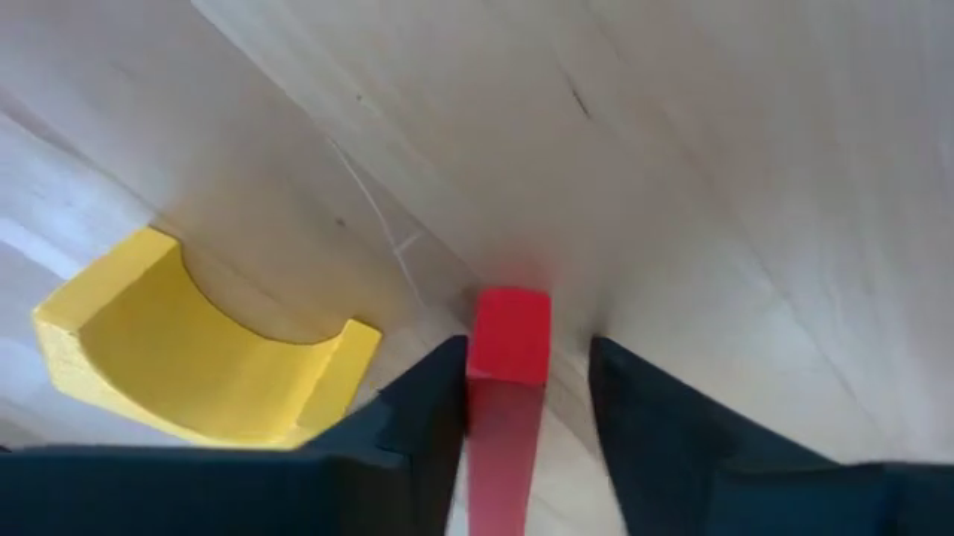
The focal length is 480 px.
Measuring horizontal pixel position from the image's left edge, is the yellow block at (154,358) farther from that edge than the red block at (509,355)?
no

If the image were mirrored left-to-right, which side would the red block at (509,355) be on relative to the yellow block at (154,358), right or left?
left

